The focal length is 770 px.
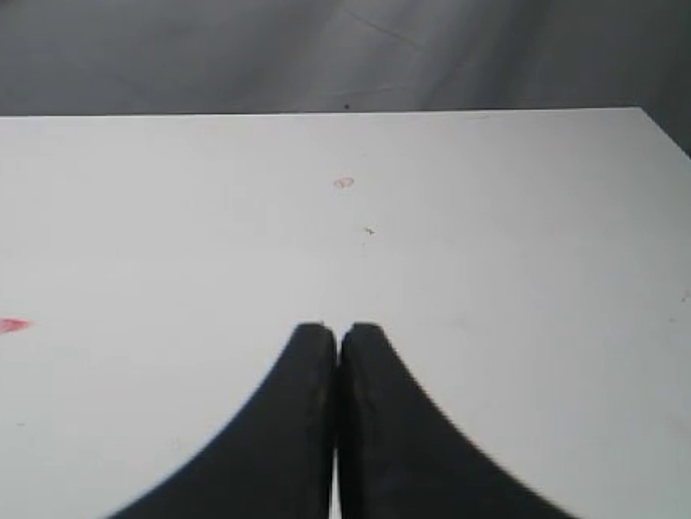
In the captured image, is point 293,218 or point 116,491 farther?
point 293,218

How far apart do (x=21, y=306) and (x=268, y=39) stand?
1.868ft

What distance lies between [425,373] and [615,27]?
2.480 feet

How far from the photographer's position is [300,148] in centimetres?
63.4

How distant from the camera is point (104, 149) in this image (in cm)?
62.1

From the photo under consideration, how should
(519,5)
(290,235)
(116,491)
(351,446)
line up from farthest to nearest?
1. (519,5)
2. (290,235)
3. (116,491)
4. (351,446)

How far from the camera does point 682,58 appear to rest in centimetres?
104.4

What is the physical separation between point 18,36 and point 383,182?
1.748ft

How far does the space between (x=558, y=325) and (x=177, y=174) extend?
30.5 centimetres

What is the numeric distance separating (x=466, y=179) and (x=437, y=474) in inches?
21.05

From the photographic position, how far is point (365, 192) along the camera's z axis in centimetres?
57.6

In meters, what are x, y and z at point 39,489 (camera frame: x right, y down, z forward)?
(-0.134, 0.100, 0.346)

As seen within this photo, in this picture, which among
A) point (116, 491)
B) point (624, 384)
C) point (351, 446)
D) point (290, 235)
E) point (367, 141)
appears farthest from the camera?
point (367, 141)

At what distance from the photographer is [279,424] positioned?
86mm

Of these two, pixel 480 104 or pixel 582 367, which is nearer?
pixel 582 367

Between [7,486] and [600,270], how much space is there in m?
0.361

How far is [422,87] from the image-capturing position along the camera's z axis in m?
1.000

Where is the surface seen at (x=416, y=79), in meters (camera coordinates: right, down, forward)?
(0.092, -0.234, 0.992)

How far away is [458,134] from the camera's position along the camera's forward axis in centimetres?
66.6

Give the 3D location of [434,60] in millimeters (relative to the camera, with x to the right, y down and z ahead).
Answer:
(115, -257, 984)

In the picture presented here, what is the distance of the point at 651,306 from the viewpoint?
0.473 meters

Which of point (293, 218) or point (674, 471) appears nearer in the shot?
point (674, 471)

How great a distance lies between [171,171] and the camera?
23.41 inches
